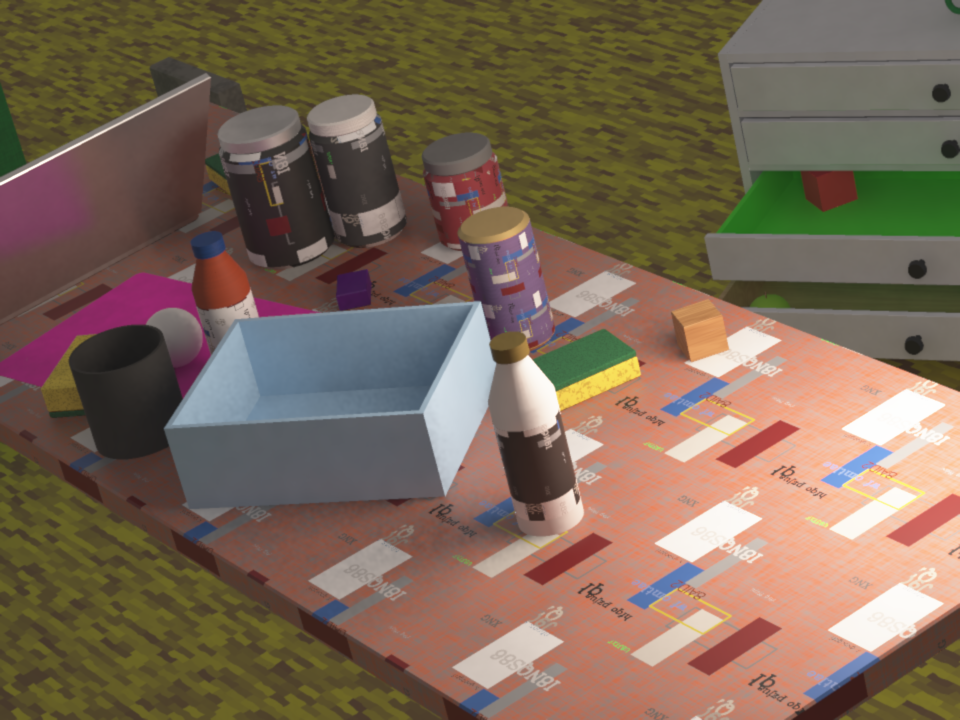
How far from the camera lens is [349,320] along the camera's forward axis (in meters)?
2.625

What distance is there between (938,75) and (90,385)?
1.943 metres

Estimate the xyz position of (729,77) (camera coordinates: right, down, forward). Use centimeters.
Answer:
(37.4, -42.4, 439.0)

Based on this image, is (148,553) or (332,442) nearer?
(332,442)

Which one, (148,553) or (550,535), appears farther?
(148,553)

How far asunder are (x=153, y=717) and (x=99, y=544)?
20.19 inches

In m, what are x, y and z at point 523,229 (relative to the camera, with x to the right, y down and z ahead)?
(0.039, -0.117, 2.613)

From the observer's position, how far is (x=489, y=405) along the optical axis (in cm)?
234.2

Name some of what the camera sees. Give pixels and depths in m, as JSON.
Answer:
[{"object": "mug", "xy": [126, 389], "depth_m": 2.615}, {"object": "cube", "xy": [700, 330], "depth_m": 2.566}]

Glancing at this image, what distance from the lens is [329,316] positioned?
8.623 ft

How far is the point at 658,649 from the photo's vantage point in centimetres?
220.1

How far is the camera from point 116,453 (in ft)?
8.694

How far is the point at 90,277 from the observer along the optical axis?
301.5cm

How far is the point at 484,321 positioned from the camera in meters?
2.592

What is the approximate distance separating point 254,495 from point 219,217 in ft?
2.046

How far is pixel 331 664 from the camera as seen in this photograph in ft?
13.185

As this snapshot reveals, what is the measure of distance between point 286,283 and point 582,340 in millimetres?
416

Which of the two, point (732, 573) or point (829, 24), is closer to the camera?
point (732, 573)
